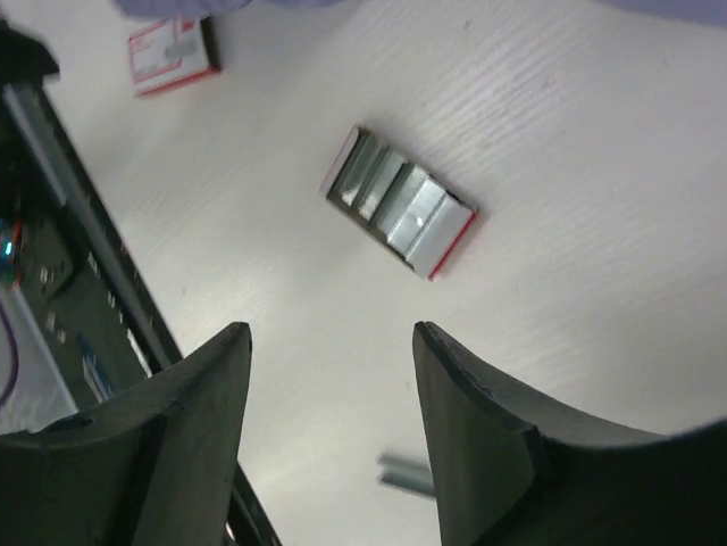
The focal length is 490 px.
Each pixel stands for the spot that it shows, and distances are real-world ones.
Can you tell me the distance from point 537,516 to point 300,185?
22.2 centimetres

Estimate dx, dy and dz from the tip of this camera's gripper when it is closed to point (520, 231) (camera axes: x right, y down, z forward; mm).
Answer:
(77, -35, 65)

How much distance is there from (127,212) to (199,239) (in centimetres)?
7.2

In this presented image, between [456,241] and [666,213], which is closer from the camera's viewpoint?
[666,213]

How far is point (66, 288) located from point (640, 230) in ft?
1.294

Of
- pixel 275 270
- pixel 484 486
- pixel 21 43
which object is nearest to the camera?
pixel 484 486

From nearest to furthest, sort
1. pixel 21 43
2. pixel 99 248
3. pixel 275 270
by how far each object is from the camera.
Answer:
pixel 21 43
pixel 275 270
pixel 99 248

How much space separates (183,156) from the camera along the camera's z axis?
0.987 ft

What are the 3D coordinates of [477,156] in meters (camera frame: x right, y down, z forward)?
(0.049, -0.051, 0.217)

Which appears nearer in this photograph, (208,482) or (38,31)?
(208,482)

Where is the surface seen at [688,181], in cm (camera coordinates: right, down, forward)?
(11.8, -3.3, 18.3)

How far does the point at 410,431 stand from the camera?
0.260m

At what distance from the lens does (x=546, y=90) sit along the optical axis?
0.654 feet

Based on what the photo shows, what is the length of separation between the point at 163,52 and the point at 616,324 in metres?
0.274

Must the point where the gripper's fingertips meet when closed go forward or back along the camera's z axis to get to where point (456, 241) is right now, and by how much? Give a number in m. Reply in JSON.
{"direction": "forward", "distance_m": 0.074}

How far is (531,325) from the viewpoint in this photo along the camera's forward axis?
0.220m

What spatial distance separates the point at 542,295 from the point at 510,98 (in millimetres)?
84

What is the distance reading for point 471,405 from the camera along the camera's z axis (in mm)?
88

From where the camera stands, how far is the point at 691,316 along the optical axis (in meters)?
0.191

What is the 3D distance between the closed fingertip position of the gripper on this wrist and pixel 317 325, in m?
0.128

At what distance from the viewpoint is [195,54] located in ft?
0.871

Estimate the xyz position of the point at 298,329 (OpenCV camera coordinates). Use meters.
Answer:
(-0.038, 0.033, 0.283)

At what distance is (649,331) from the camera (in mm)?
198

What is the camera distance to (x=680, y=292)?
0.191 metres

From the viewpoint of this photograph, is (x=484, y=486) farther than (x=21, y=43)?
No

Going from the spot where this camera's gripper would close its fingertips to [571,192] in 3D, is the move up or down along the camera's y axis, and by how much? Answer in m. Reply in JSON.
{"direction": "up", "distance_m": 0.049}

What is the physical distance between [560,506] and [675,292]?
16.6 centimetres
